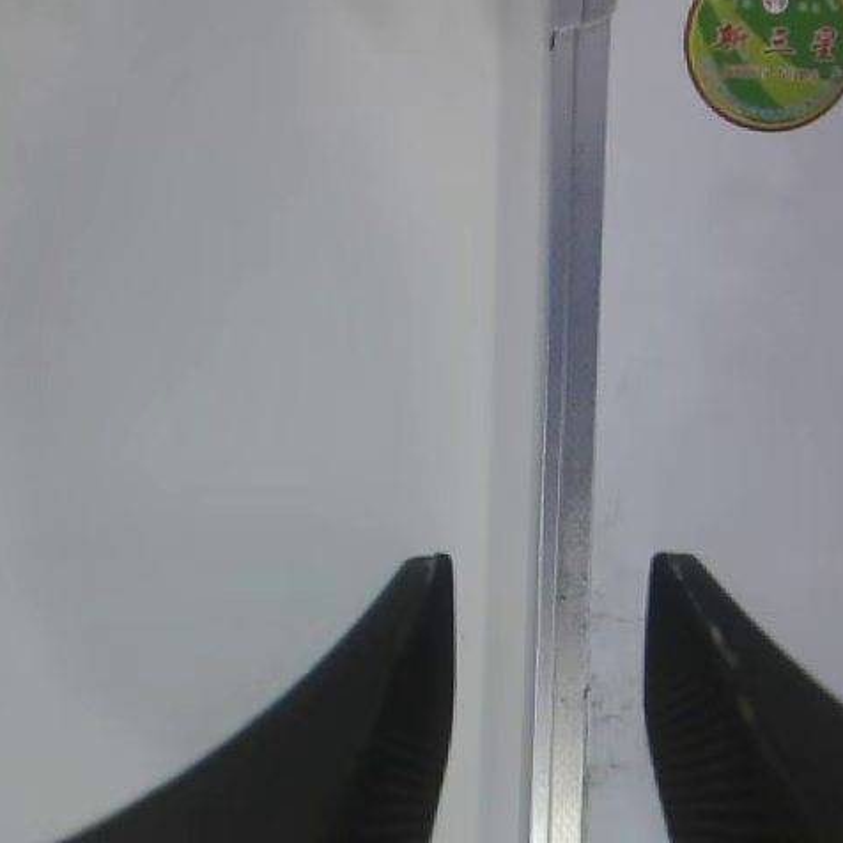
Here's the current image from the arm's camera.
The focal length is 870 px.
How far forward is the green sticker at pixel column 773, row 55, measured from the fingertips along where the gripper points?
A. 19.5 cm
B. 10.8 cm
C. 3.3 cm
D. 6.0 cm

A. 19.5 cm

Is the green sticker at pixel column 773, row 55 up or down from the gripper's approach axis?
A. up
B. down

A. up

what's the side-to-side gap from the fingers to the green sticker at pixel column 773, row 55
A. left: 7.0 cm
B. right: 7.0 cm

B. right: 7.0 cm

